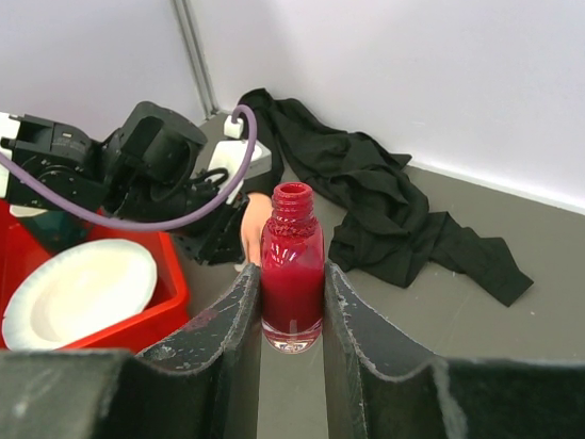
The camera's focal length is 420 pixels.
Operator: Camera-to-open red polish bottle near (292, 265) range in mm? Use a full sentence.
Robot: The open red polish bottle near (292, 265) lies at roughly 120 mm from the camera.
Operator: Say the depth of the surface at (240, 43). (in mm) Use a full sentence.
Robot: The distance between the lens and the surface at (240, 43) is 917 mm.
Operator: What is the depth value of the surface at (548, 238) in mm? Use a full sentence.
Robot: The camera's distance to the surface at (548, 238) comes out to 616 mm.
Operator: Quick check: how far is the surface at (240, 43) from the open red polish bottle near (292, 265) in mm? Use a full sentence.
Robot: Taking depth into account, the surface at (240, 43) and the open red polish bottle near (292, 265) are 900 mm apart.
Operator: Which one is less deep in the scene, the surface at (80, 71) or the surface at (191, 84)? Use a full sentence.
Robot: When the surface at (80, 71) and the surface at (191, 84) are compared by distance to the camera, the closer is the surface at (80, 71).
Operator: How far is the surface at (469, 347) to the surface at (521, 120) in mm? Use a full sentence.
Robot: Measured in 3D, the distance from the surface at (469, 347) to the surface at (521, 120) is 376 mm.
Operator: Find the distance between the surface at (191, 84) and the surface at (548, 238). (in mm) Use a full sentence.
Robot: The direct distance between the surface at (191, 84) and the surface at (548, 238) works out to 859 mm.
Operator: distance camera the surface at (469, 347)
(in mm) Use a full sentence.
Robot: The picture puts the surface at (469, 347) at a depth of 506 mm.
